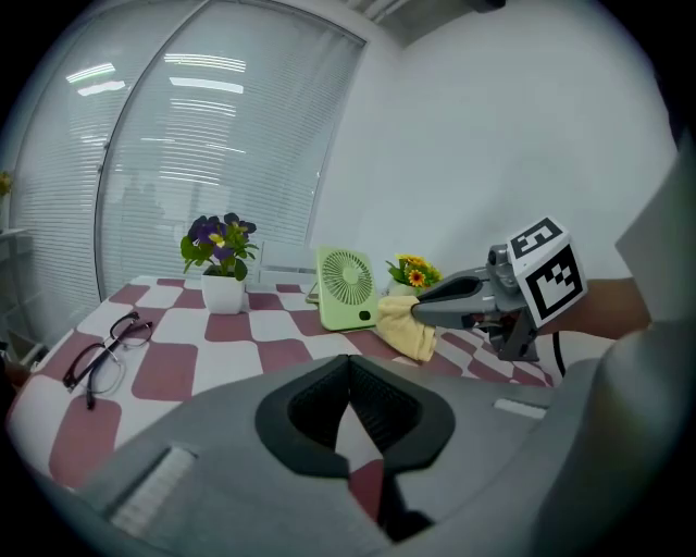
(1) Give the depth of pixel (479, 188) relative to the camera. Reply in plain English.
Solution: Maybe 394mm.
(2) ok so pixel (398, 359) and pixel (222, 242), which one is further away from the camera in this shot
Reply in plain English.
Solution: I'd go with pixel (398, 359).
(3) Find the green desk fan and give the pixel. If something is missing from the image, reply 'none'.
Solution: (346, 288)
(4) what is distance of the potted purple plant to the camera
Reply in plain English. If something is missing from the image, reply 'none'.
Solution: 202mm from the camera.
